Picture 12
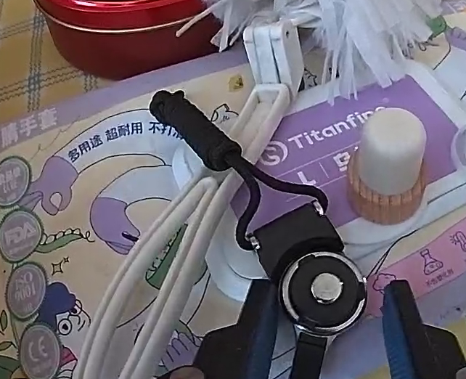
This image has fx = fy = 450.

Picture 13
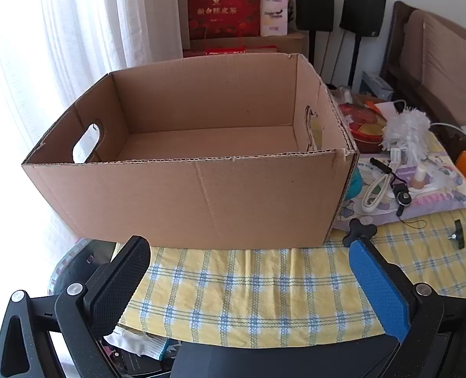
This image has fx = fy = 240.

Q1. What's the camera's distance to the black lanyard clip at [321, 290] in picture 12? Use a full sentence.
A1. The black lanyard clip at [321, 290] in picture 12 appears at a camera distance of 0.12 meters.

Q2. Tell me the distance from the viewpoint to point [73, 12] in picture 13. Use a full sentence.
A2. The picture puts point [73, 12] in picture 13 at a depth of 0.24 meters.

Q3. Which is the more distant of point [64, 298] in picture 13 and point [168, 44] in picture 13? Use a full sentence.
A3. Comparing point [168, 44] in picture 13 and point [64, 298] in picture 13, the more distant object is point [168, 44] in picture 13.

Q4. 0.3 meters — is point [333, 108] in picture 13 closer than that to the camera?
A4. Yes

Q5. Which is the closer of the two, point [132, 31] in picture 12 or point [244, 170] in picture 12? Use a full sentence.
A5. Of point [132, 31] in picture 12 and point [244, 170] in picture 12, the one in front from the camera's view is point [244, 170] in picture 12.

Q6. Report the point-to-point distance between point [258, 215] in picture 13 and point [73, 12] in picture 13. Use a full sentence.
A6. The distance separating point [258, 215] in picture 13 and point [73, 12] in picture 13 is roughly 0.42 meters.

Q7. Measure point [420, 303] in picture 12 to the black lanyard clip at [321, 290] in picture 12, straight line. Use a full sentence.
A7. distance from point [420, 303] in picture 12 to the black lanyard clip at [321, 290] in picture 12 is roughly 0.03 meters

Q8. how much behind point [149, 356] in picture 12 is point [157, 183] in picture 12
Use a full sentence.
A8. The camera's distance to point [157, 183] in picture 12 is greater than its distance to point [149, 356] in picture 12 by 0.04 meters.

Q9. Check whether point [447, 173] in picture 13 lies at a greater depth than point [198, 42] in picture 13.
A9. No

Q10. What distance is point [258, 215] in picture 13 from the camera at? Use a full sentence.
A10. Point [258, 215] in picture 13 sits 0.21 meters from the camera.

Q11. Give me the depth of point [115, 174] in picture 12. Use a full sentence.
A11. From where the picture was taken, point [115, 174] in picture 12 is about 0.16 meters away.

